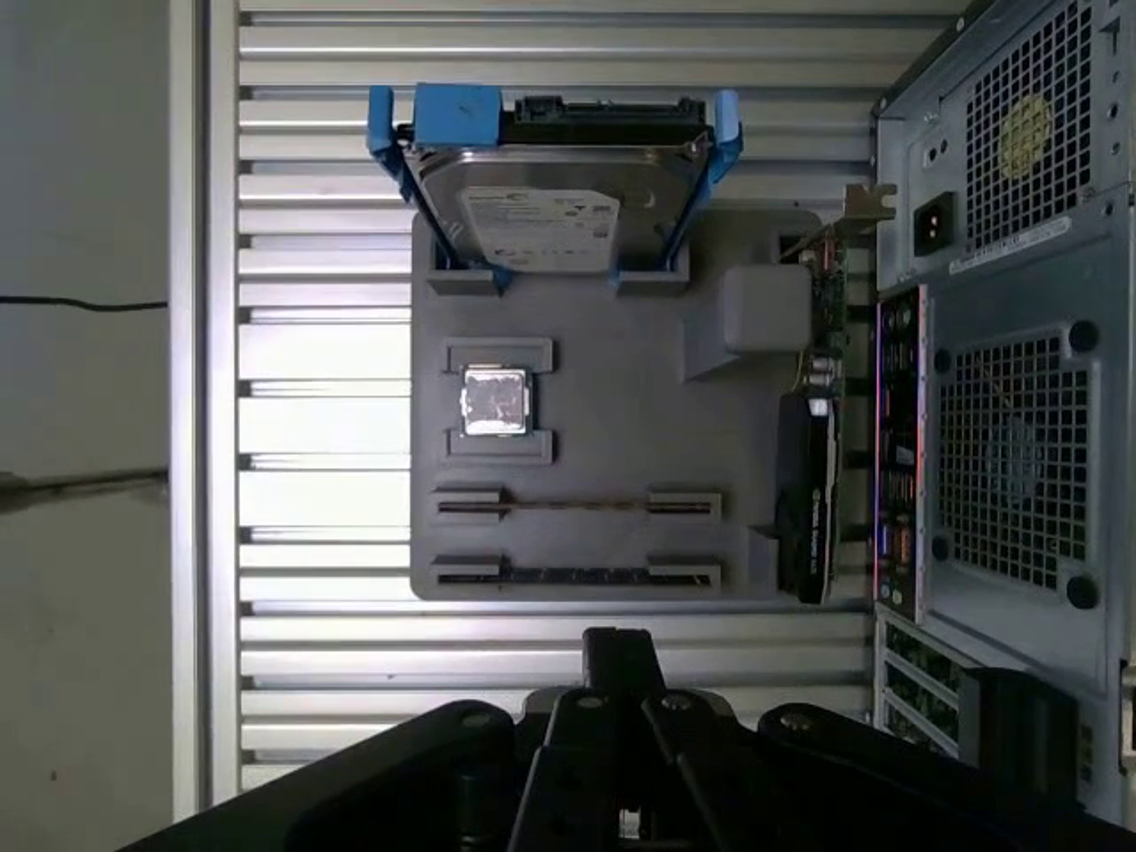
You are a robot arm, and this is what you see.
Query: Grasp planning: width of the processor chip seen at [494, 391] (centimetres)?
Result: Around 3.5 centimetres
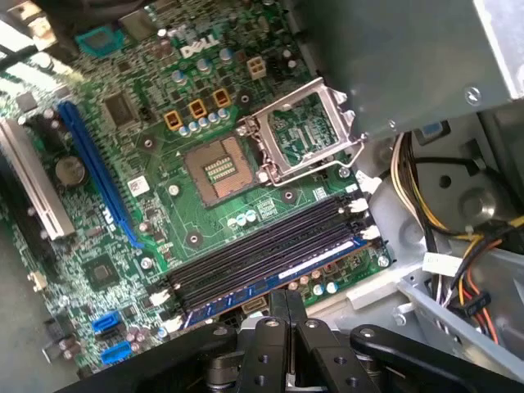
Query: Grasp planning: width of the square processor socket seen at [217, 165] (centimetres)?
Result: Around 4.0 centimetres
